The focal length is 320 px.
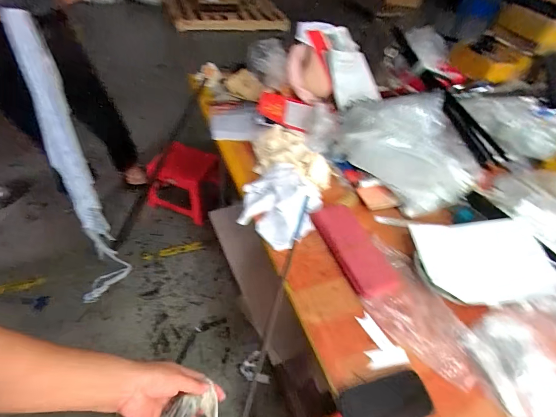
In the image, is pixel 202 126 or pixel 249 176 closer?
pixel 249 176

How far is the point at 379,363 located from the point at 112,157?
1.463 m

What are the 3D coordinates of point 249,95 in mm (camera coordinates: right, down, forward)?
(-106, -416, 1168)

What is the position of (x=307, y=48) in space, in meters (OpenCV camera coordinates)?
(0.097, -0.526, 1.041)

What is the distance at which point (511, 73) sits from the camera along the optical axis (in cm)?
135.8

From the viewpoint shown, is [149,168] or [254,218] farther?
[149,168]

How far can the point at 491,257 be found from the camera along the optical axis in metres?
0.736

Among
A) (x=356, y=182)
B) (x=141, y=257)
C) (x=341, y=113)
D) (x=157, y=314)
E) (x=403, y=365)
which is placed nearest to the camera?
(x=403, y=365)

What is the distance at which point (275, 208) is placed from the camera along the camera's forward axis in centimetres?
81.5

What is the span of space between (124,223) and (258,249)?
78.2cm

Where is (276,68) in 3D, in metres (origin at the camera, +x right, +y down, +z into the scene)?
(-0.004, -0.475, 1.076)

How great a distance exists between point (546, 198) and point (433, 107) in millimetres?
397

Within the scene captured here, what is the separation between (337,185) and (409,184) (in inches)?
7.62

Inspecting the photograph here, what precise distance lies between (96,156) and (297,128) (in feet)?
3.542

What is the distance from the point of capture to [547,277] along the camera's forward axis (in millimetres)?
687

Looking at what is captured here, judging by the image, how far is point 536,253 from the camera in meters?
0.726

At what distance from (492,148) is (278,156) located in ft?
2.077

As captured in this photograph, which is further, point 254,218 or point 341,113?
point 341,113

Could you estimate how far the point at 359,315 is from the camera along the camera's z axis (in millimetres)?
667

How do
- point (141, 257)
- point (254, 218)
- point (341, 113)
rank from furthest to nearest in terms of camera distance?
point (141, 257), point (341, 113), point (254, 218)

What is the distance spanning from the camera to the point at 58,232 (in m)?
1.547

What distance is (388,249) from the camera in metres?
0.774

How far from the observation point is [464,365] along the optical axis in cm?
61.1
